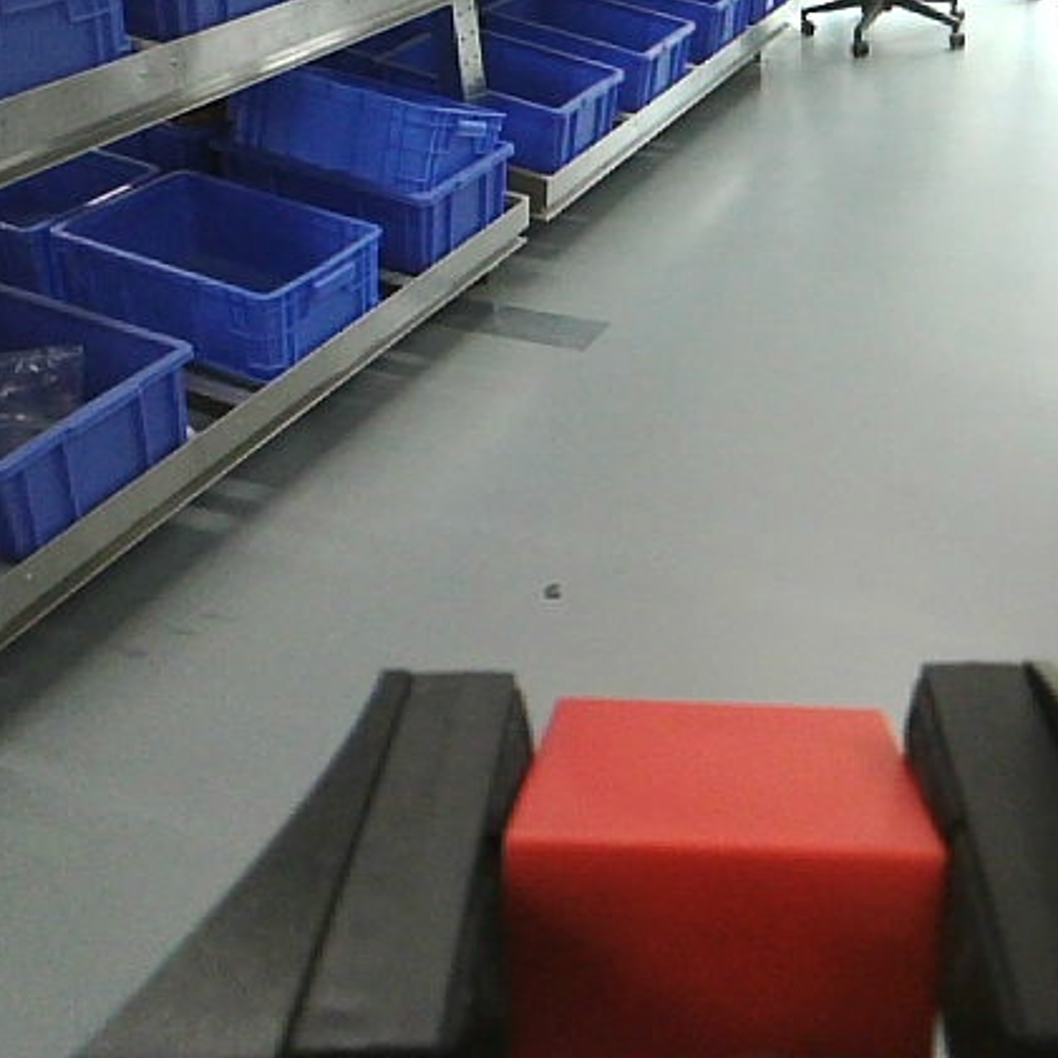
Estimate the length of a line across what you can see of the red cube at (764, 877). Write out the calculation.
True size ≈ 3.4 cm
Opposite edges: (502, 877), (945, 877)
Size in the image = 945 - 502 = 443 px
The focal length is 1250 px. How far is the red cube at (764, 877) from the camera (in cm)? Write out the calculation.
Distance from the camera = focal length * true size / size in the image = 1250 * 3.4 / 443 = 9.6 cm
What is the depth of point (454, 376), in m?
2.409
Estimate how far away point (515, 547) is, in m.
1.922
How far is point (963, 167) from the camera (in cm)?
327.4
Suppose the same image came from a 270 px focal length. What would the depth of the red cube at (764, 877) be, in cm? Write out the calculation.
Distance from the camera = focal length * true size / size in the image = 270 * 3.4 / 443 = 2.1 cm
